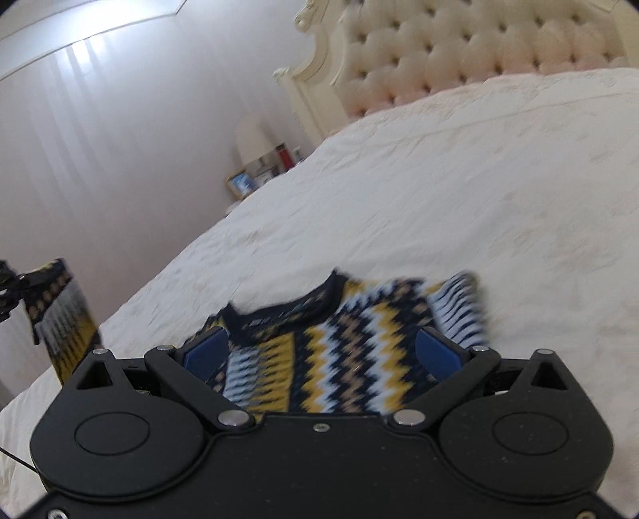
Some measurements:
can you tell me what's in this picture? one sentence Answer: a black gripper with blue pads is in front of a zigzag-patterned knit garment on a white bed with a tufted headboard, with a lamp and picture frames in the background.
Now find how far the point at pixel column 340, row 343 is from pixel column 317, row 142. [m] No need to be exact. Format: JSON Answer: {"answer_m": 1.28}
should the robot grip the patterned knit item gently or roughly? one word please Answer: gently
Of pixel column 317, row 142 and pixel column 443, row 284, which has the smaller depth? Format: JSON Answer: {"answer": "pixel column 443, row 284"}
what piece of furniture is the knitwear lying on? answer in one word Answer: bed
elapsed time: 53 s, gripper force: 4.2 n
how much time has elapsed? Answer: 53 s have elapsed.
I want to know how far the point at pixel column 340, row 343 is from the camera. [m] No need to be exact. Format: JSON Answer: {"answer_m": 0.27}
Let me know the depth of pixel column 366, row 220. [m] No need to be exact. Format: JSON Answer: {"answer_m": 0.46}
